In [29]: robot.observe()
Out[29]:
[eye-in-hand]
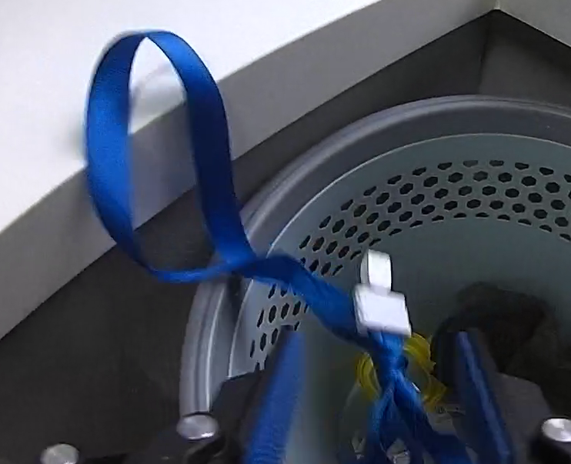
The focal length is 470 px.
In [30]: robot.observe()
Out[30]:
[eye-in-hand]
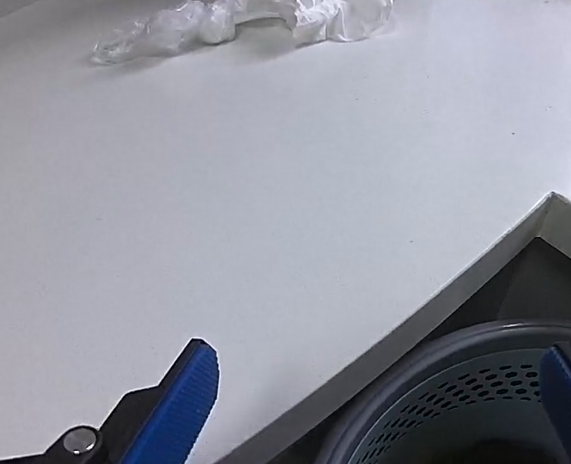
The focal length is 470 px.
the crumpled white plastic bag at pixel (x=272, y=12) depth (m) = 0.39
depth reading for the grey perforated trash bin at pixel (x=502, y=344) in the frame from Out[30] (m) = 0.25
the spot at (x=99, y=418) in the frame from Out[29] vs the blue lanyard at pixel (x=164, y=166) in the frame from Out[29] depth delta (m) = 0.05
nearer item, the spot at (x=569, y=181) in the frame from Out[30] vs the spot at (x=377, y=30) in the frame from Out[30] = spot at (x=569, y=181) in the frame from Out[30]
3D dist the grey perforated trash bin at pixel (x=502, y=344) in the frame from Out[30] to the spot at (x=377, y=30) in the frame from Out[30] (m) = 0.30
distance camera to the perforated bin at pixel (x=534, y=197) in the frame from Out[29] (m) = 0.25
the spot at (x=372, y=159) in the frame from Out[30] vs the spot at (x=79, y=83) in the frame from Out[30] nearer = spot at (x=372, y=159) in the frame from Out[30]
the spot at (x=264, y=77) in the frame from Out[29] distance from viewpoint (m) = 0.16
